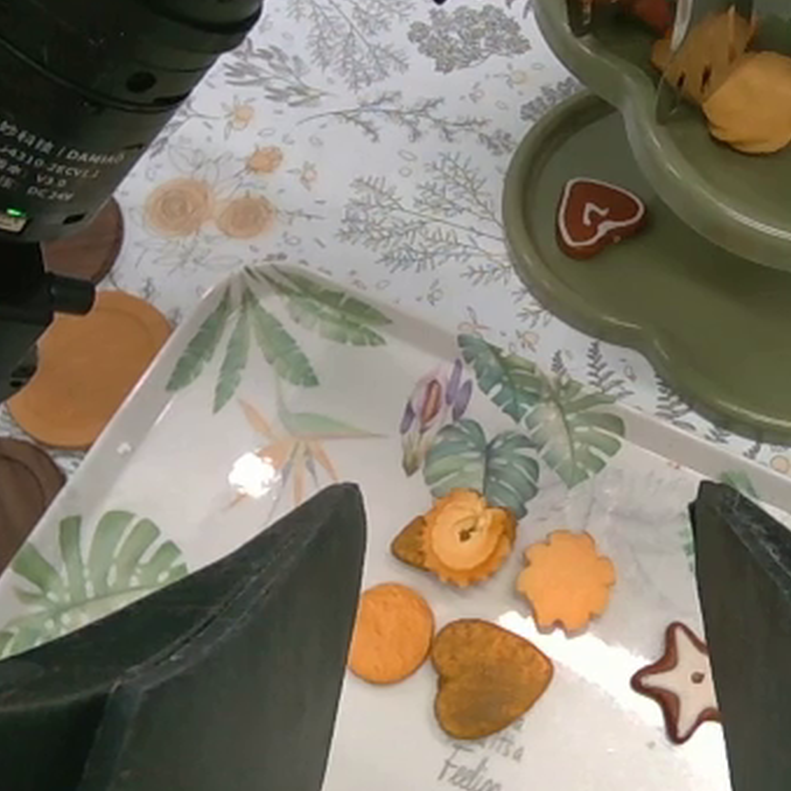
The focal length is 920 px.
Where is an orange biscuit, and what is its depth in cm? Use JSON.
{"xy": [397, 621], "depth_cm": 40.6}
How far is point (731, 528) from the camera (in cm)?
12.1
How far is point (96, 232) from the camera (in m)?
0.507
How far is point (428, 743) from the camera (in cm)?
39.2
